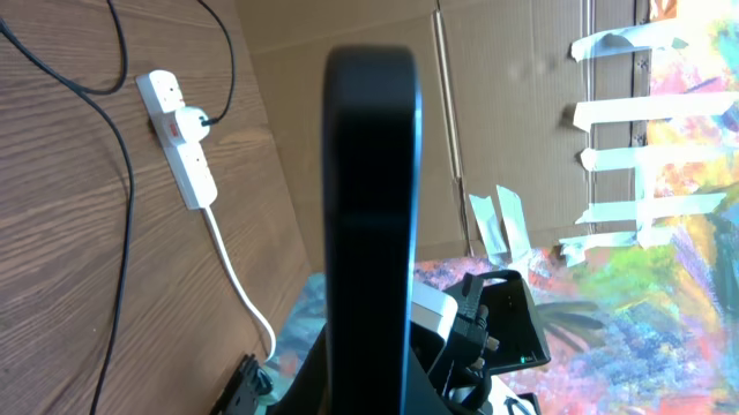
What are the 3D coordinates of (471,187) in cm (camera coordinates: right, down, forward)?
(25.3, -5.3, 94.1)

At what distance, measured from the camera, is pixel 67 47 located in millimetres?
422

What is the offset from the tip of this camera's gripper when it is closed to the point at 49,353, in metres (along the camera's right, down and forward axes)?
(-0.307, 0.105, 0.260)

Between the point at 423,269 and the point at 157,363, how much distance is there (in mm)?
712

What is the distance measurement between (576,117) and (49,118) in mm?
944

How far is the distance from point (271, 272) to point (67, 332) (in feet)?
1.53

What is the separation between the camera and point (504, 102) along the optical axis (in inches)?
33.98

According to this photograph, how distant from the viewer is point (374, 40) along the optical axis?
0.85 metres

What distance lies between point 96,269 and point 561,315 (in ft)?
3.56

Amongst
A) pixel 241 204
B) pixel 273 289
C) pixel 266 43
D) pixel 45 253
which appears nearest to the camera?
pixel 45 253

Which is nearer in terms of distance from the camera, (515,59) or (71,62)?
(71,62)

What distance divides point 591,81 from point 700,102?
0.24m

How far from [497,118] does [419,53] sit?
234mm

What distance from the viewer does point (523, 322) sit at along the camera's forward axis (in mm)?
243

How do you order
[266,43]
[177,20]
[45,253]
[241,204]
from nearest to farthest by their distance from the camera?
1. [45,253]
2. [177,20]
3. [241,204]
4. [266,43]

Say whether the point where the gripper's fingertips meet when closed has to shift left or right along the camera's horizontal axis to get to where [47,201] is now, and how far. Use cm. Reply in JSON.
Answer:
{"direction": "left", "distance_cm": 32.5}

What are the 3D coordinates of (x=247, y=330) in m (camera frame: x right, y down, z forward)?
(-0.229, 0.228, 0.697)

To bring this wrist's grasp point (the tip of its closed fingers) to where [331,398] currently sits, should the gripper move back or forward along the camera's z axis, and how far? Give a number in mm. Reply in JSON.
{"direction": "back", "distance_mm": 32}

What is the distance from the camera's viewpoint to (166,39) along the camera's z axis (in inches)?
23.41

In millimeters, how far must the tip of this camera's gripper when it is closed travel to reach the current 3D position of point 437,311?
81

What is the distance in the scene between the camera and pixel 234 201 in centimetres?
72.4

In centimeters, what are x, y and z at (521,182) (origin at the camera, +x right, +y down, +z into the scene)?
(37.2, -6.4, 92.4)

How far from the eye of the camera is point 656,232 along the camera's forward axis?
935mm

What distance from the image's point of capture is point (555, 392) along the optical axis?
115.8 centimetres

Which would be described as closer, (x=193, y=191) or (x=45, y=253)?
(x=45, y=253)

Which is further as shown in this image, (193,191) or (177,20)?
(177,20)

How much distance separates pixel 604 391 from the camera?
1134mm
